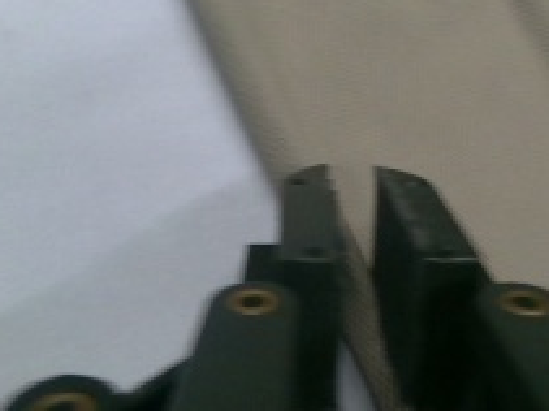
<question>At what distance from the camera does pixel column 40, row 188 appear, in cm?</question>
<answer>It's about 11.3 cm away.</answer>
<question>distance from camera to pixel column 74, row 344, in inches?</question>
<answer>4.0 in from the camera.</answer>
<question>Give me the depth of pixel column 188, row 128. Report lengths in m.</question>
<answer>It's 0.121 m away.</answer>
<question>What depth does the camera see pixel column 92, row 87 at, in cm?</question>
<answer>Maybe 12.6 cm.</answer>
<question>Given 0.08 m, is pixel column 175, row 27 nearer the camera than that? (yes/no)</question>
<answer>no</answer>
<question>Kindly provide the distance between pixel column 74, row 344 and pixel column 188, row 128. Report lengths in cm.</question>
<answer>4.9 cm or so.</answer>
